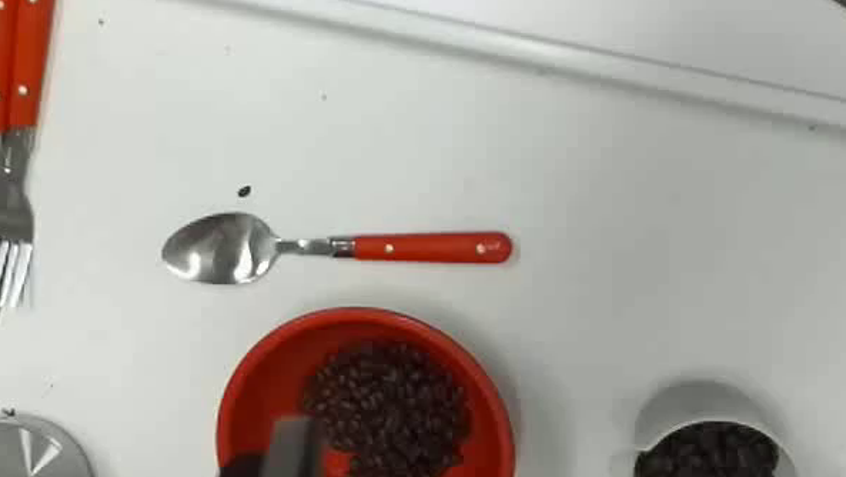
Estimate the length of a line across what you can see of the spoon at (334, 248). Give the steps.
Physical span ≈ 20.9 cm
Edges: (163, 248), (512, 248)
Span in pixels = 512 - 163 = 349 px
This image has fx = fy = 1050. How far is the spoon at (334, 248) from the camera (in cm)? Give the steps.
Depth = focal length * physical span / span in pixels = 1050 * 20.9 / 349 = 62.9 cm
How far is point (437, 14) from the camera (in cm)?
55.7
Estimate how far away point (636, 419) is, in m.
0.598
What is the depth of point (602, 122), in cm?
55.6
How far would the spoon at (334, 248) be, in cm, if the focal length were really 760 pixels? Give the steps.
Depth = focal length * physical span / span in pixels = 760 * 20.9 / 349 = 45.5 cm
